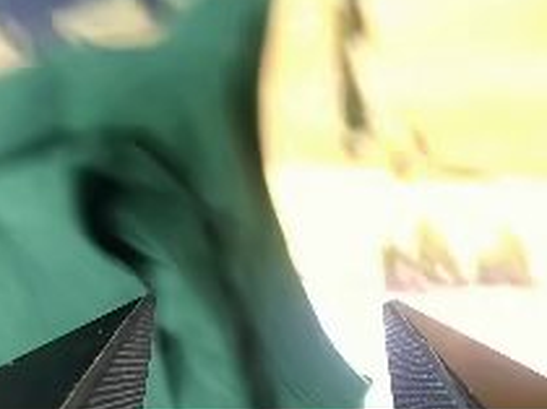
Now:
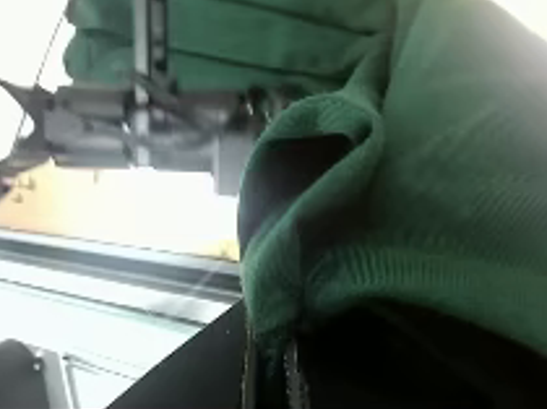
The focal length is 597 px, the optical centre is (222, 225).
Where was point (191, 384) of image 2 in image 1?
on the gripper
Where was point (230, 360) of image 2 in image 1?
on the gripper
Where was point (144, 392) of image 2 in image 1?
on the gripper
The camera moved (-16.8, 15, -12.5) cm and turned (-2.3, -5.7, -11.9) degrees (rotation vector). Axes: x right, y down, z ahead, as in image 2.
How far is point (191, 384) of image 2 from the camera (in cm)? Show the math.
Match in image 1: it moves with the camera, so can't triangulate
Depth ≈ 10.7 cm
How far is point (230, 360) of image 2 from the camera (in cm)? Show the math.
Match in image 1: it moves with the camera, so can't triangulate
Depth ≈ 11.6 cm
